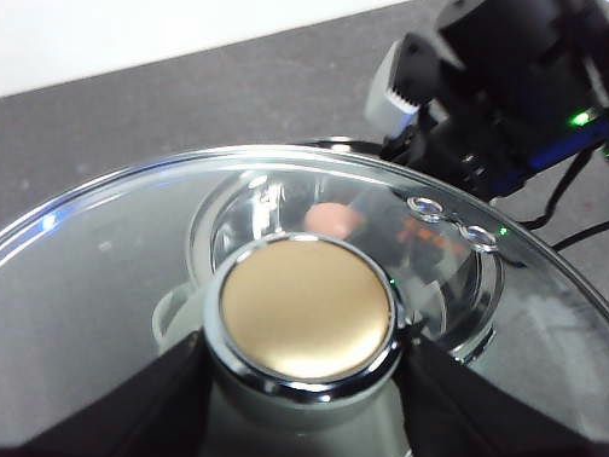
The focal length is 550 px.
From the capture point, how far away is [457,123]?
0.314 meters

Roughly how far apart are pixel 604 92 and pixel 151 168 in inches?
9.37

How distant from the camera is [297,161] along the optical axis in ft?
0.702

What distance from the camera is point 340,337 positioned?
0.111 m

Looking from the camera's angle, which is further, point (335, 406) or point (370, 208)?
point (370, 208)

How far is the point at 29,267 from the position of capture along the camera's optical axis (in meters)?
0.188

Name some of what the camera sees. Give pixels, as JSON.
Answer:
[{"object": "glass lid", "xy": [67, 291]}, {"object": "egg", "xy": [335, 217]}]

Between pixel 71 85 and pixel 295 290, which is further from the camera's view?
pixel 71 85

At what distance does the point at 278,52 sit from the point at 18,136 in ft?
1.305

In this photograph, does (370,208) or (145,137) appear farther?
(145,137)

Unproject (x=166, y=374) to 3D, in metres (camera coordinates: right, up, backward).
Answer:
(-0.026, -0.027, -0.102)

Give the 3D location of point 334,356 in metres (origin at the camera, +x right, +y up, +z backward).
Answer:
(0.006, -0.025, -0.108)

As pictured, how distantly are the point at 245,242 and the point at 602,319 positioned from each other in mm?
130

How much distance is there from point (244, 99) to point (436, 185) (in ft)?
1.957

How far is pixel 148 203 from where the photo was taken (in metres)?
0.203

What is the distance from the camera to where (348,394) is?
105 millimetres

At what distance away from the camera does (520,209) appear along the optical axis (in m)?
0.643

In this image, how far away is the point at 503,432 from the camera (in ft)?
0.270
